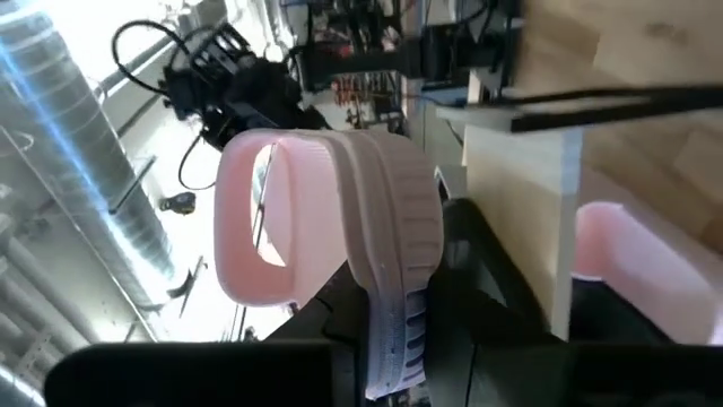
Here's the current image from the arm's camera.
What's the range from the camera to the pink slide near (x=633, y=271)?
34.9 cm
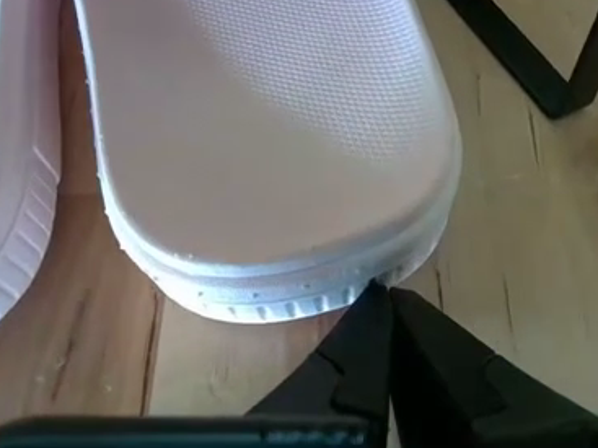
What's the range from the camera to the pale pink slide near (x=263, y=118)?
12.7 cm
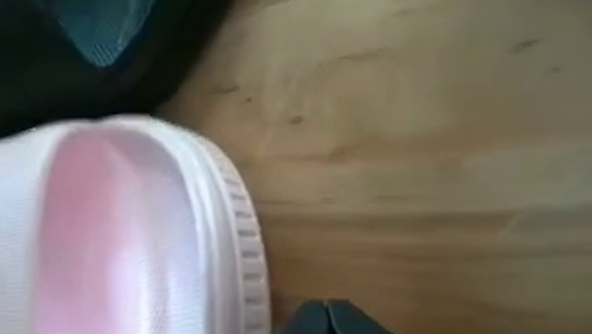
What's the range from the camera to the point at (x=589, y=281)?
10.8 cm
